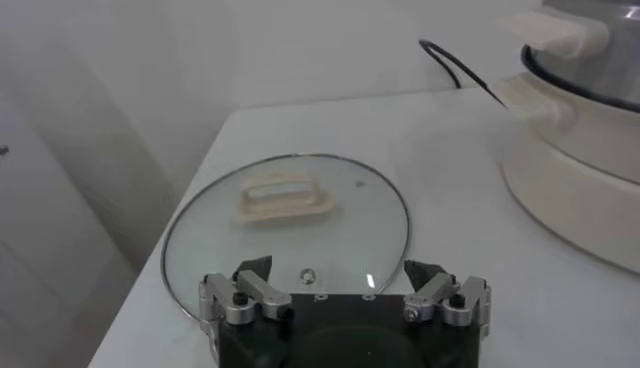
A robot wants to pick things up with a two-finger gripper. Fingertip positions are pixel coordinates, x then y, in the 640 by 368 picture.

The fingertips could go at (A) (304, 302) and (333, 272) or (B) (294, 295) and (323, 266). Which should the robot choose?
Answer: B

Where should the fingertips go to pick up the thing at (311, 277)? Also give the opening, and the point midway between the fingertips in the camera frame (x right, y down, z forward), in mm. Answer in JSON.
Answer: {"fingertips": [[290, 284], [326, 276]], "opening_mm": 36, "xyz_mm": [-13, 91, 316]}

